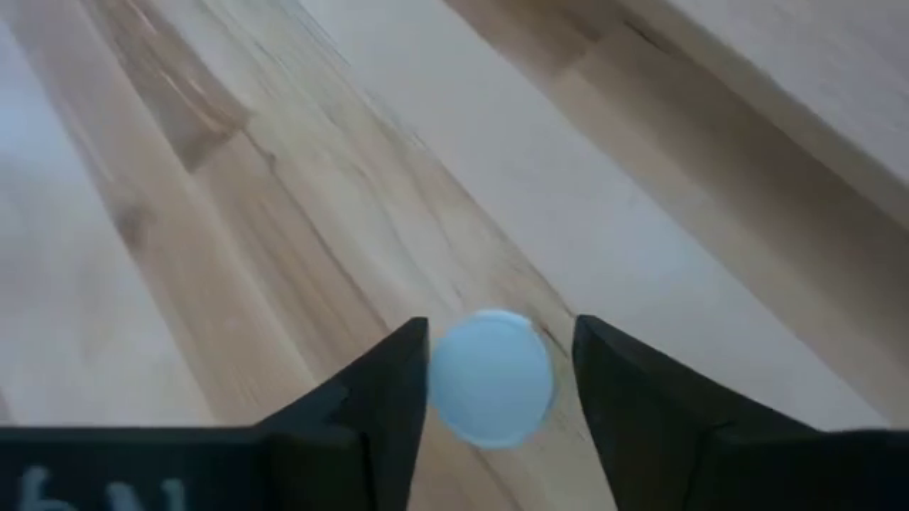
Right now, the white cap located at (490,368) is 19 mm from the gripper tips.
